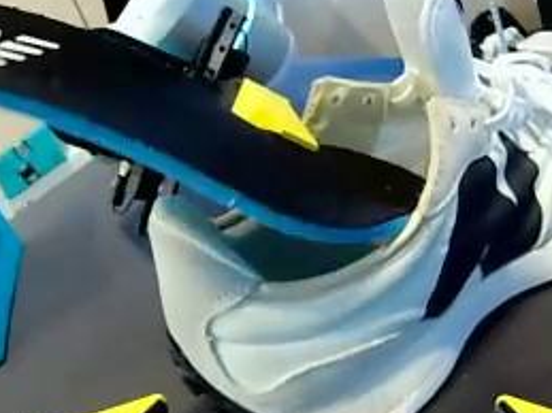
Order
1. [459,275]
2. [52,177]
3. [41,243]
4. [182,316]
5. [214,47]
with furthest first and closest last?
[52,177] → [41,243] → [214,47] → [459,275] → [182,316]

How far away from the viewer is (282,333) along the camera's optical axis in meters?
0.14

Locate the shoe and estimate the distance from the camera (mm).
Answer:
(378, 269), 147 mm

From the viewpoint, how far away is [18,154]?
4.886 feet

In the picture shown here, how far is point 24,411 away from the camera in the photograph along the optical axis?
29.3 centimetres

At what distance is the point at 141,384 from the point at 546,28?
2.76m

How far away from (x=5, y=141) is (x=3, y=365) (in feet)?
7.07

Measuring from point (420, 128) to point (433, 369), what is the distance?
117mm

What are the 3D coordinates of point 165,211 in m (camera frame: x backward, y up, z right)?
(-0.149, -0.002, -0.037)

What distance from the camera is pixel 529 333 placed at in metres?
0.18

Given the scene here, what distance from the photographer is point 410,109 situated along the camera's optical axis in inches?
8.32

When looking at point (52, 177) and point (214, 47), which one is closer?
point (214, 47)

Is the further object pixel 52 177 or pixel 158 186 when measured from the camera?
pixel 52 177

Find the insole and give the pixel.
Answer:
[82, 120]

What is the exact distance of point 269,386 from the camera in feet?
0.49

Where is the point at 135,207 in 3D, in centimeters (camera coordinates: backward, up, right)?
(-55.9, 0.0, -18.1)

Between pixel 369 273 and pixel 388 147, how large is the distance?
0.300 ft

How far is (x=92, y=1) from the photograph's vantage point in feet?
6.36

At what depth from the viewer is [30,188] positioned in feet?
5.04
